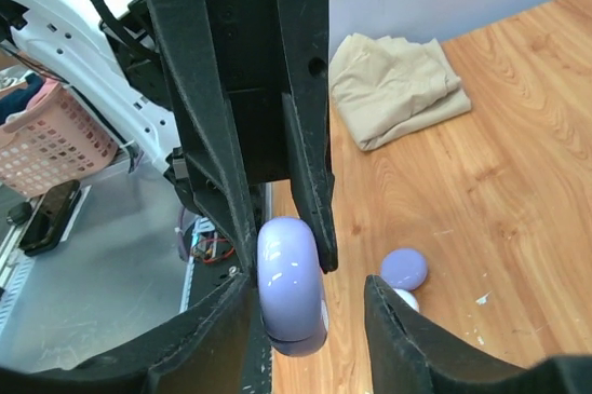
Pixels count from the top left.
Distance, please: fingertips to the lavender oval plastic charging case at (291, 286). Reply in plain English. The distance separating the lavender oval plastic charging case at (291, 286) from the fingertips is 0.017 meters.
